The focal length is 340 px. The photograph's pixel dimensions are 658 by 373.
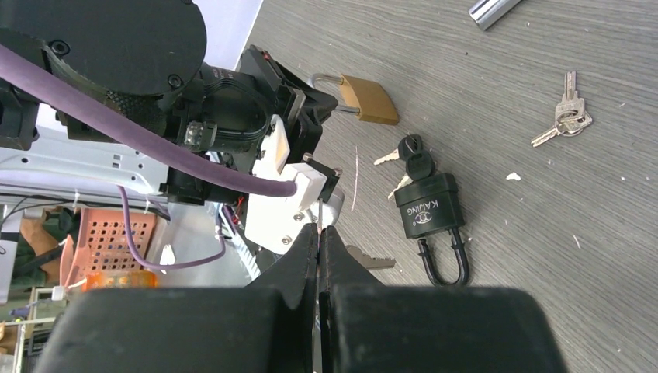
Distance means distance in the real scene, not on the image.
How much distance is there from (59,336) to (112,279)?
0.89 m

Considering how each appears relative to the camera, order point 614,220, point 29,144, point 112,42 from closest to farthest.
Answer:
point 112,42, point 29,144, point 614,220

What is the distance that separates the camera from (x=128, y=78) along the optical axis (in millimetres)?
125

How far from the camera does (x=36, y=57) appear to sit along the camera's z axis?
0.386 ft

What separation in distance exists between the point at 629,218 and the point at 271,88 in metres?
0.25

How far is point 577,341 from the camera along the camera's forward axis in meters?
0.23

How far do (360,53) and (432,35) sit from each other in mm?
103

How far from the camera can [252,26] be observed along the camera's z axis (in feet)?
2.19

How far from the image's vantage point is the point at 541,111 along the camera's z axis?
265 millimetres

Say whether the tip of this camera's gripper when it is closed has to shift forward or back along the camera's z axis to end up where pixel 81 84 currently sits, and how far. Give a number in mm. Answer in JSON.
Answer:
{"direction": "back", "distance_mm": 26}

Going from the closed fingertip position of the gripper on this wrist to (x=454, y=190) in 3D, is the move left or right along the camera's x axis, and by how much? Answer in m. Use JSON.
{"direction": "right", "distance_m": 0.117}

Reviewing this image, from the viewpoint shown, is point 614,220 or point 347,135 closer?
point 614,220

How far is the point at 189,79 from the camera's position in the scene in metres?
0.14

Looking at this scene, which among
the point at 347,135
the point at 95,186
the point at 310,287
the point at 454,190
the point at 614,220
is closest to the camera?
the point at 310,287

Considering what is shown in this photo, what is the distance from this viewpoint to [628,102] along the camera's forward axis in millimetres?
226

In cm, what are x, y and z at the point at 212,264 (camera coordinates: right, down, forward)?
(-21.5, 14.1, 63.9)

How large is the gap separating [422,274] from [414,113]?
0.539 feet

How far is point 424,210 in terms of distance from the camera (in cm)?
29.9

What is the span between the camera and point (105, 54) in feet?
0.40

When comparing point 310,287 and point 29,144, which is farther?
point 29,144

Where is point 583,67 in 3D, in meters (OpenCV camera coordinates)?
(0.193, -0.092, 0.248)

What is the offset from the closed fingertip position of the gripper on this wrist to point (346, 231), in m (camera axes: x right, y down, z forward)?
(0.029, 0.031, 0.251)

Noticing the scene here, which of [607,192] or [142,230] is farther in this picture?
[142,230]

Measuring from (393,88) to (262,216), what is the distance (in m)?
0.25

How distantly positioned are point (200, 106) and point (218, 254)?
0.46m

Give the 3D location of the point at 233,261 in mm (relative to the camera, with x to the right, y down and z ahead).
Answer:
(-159, 122, 580)

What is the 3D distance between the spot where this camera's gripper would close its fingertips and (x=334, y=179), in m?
0.05
